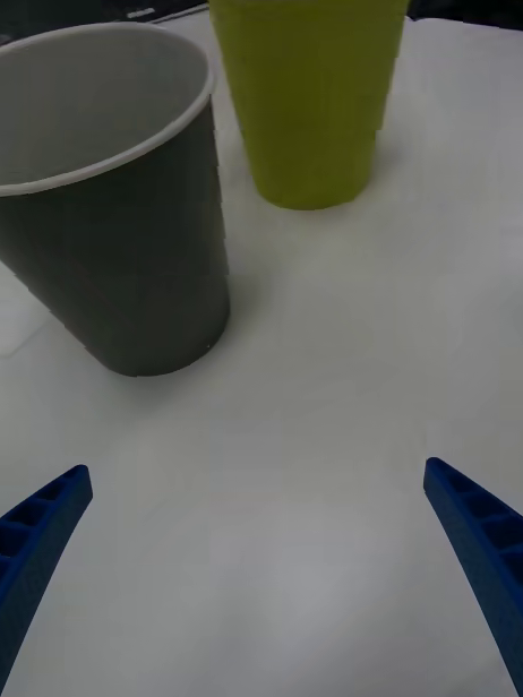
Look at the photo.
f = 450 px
**How much farther into the scene does point (357, 113) lie than the gray bin at (111, 212), in centimeters? A rough figure will do. Answer in JSON.**
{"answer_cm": 19}

**From the camera, how far is the green bin at (308, 93), in centimeters? A rough figure will do. Answer in JSON.**
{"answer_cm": 42}

**distance the green bin at (308, 93) and the gray bin at (111, 212)
Answer in centimeters. A rough figure will do. Answer in JSON.**
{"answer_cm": 26}

**What distance separates point (281, 436) from the camera, in centimeters? A rough figure will do. Answer in JSON.**
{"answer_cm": 38}

**Point (267, 242) is less than 77 cm from camera, true? Answer in JSON.**
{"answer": true}

**What's the distance from my viewpoint to point (384, 50), in centimeters? A rough figure will do. Answer in JSON.**
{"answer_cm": 40}

